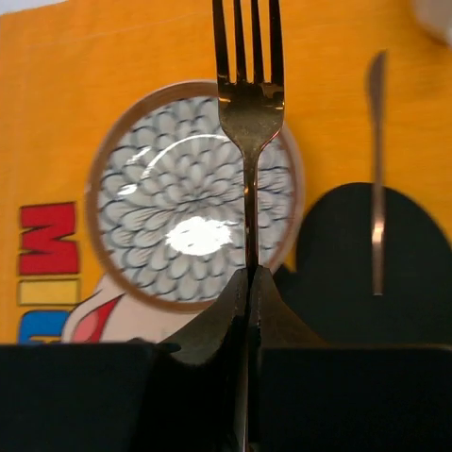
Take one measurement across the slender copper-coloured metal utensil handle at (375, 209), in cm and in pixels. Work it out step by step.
Physical size ≈ 20.6 cm
Edges: (375, 294), (377, 56)
Size in pixels = sqrt((377 - 375)^2 + (294 - 56)^2) = 238 px
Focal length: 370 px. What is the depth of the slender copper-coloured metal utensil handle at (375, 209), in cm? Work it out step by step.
Depth = focal length * physical size / size in pixels = 370 * 20.6 / 238 = 32.0 cm
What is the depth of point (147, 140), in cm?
35.4
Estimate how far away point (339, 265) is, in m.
0.31
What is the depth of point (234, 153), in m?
0.34
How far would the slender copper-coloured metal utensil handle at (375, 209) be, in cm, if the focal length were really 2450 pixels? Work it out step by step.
Depth = focal length * physical size / size in pixels = 2450 * 20.6 / 238 = 212.1 cm
